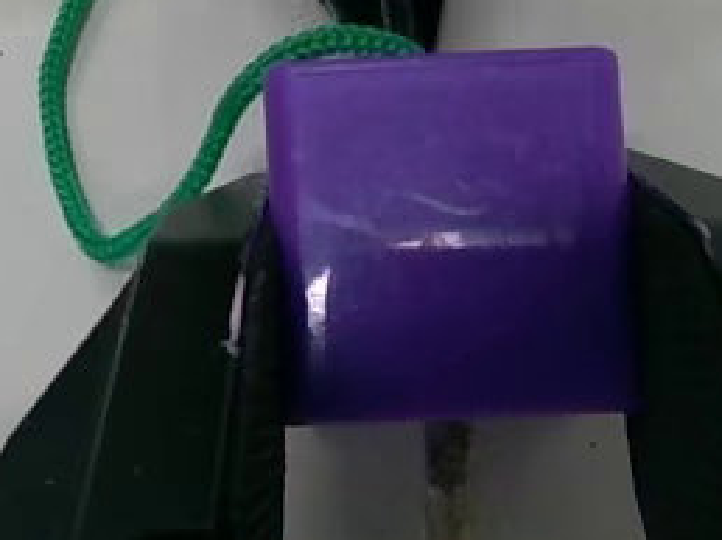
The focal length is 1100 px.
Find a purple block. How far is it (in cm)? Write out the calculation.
Pixel: (449, 222)
Opposite edges: (442, 55), (460, 419)
Apparent span = √((460 − 442)² + (419 − 55)²) = 364 px
True span ≈ 2.8 cm
Depth = focal length × true span ÷ apparent span = 1100 × 2.8 ÷ 364 = 8.5 cm
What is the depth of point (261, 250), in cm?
7.9
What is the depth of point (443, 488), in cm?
9.6
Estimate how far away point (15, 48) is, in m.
0.116
